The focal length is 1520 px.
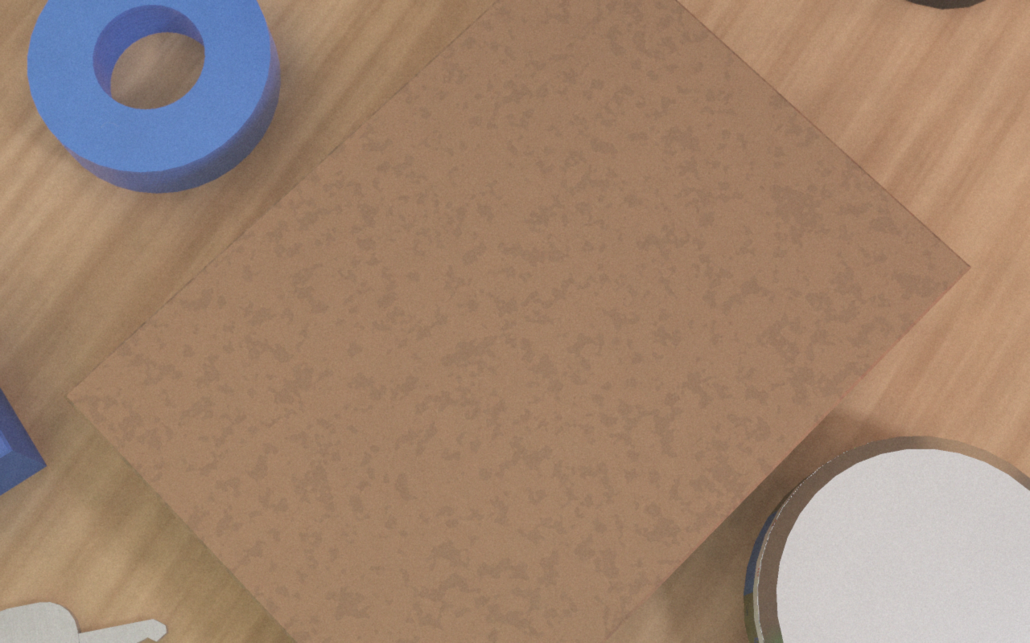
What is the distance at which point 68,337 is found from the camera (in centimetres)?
43.3

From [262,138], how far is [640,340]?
136 millimetres

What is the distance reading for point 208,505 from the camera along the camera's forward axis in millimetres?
375

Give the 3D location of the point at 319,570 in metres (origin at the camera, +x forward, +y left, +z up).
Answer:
(0.371, 0.048, -0.061)

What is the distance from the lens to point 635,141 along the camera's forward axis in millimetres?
396

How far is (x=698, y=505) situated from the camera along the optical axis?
37.4 centimetres

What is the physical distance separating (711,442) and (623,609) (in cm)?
4.7

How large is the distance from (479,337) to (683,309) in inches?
2.05

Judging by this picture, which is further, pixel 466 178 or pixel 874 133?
pixel 874 133

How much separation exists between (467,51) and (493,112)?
18 millimetres

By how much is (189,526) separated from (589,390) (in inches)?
4.10

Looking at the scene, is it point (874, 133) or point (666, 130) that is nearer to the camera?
point (666, 130)

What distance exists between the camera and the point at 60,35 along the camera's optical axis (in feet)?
1.425

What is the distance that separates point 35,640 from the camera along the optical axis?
0.410 metres

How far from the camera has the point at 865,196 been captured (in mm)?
392

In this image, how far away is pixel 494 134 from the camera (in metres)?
0.397

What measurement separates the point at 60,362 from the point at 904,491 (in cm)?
23.4

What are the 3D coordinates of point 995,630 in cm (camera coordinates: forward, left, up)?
(37.8, -12.0, -7.7)

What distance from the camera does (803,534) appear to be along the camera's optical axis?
1.261ft

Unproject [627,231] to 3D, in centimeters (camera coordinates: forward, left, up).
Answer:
(39.0, -2.9, 2.3)

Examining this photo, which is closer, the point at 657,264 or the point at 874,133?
the point at 657,264
